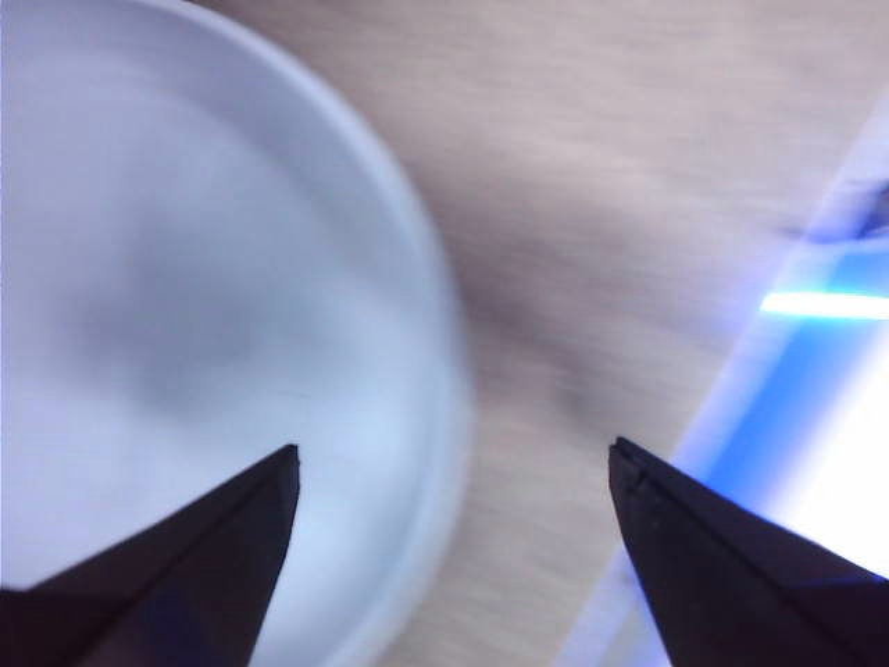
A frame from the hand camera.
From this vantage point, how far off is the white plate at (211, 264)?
6.7 inches.
